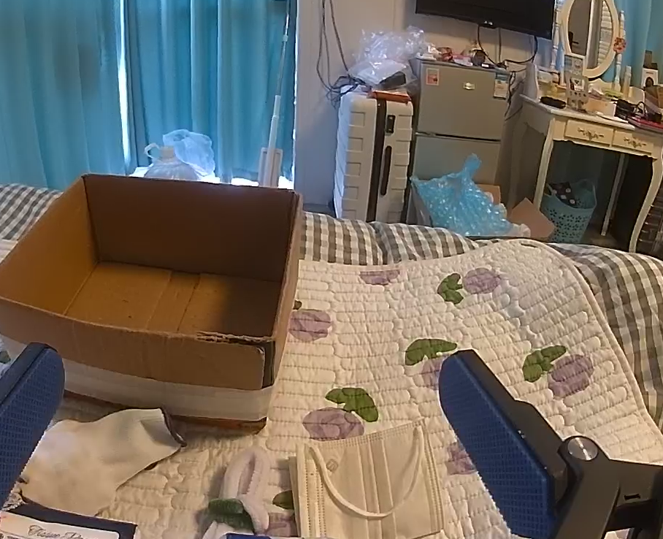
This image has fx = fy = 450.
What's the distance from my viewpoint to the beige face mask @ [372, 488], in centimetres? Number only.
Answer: 28.3
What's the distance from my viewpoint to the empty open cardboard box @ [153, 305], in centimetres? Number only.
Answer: 41.3
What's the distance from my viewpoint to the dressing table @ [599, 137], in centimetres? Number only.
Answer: 170.3
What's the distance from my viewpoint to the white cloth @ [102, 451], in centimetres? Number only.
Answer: 25.1
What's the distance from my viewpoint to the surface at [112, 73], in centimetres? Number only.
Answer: 187.4
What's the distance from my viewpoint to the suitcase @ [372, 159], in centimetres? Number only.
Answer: 180.5
